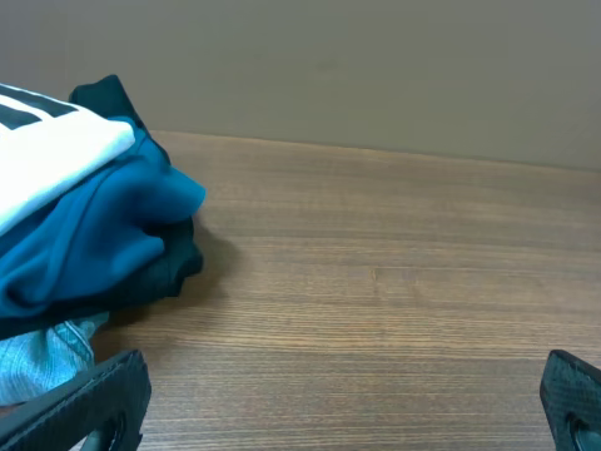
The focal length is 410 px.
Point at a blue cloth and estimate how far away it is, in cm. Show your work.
Position in the image: (79, 244)
Edges: (42, 209), (115, 285)
Size in pixels = sqrt((115 - 42)^2 + (285 - 209)^2) = 105 px
Real size: about 6.2 cm
Depth = focal length * real size / size in pixels = 410 * 6.2 / 105 = 24.2 cm
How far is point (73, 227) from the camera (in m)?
0.235
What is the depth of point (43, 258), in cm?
22.1
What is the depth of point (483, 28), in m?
0.530
